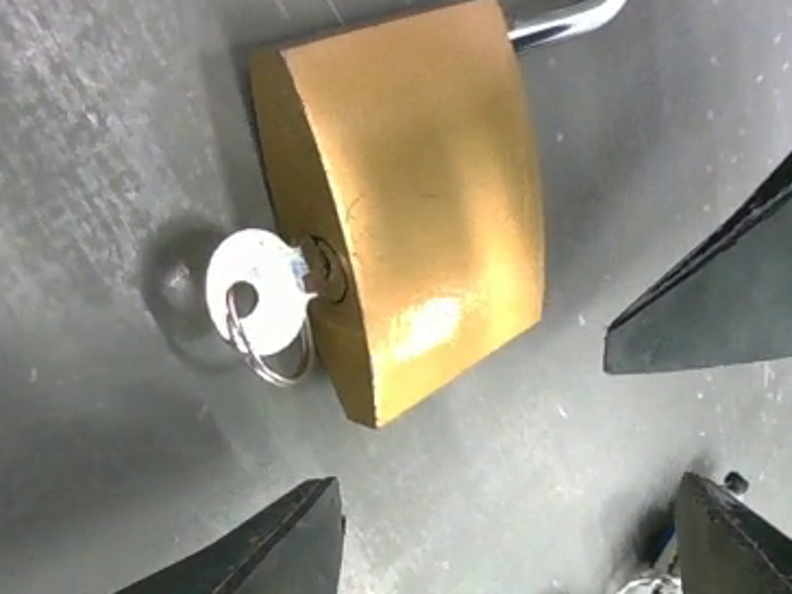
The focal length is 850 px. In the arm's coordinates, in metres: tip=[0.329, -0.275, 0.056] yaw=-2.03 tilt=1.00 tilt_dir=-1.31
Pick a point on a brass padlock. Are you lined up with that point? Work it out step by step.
Brass padlock: pixel (394, 127)
Where the gripper would land, going straight down: (361, 449)
Error right in the image ≈ -0.006 m, ignoring height (the point only appears right of the landing spot because of the viewpoint)
Error up in the image ≈ 0.063 m
Image right, in the arm's axes = (cos(yaw), sin(yaw)) = (cos(-2.03), sin(-2.03)) = (-0.443, -0.896)
Image up, in the arm's axes = (-sin(yaw), cos(yaw)) = (0.896, -0.443)
Move = error right * image right + error up * image up = -0.006 * (-0.443, -0.896) + 0.063 * (0.896, -0.443) = (0.059, -0.023) m
Target = tip + move = (0.329, -0.275) + (0.059, -0.023) = (0.388, -0.298) m
Length of the move = sqrt(0.059^2 + (-0.023)^2) = 0.063 m
Lined up (within 0.02 m)? 0.063 >= 0.02, so no
